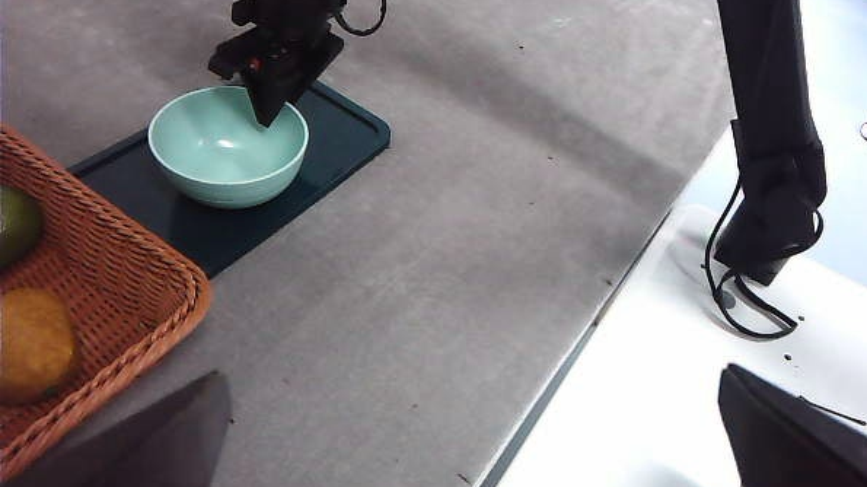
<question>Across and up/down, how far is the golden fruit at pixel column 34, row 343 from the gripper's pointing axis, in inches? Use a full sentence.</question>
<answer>In the gripper frame, pointing the fingers straight at the golden fruit at pixel column 34, row 343 calls for a shift of 10 inches to the left and 5 inches down.</answer>
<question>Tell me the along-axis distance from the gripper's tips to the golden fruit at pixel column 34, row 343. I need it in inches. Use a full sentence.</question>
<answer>Along where the gripper points, the separation between its tips and the golden fruit at pixel column 34, row 343 is 10 inches.</answer>
